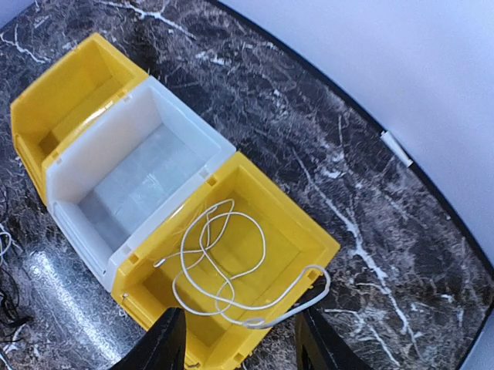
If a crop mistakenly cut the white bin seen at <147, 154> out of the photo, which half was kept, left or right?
right

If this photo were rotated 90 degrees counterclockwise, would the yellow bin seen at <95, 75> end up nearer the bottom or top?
bottom

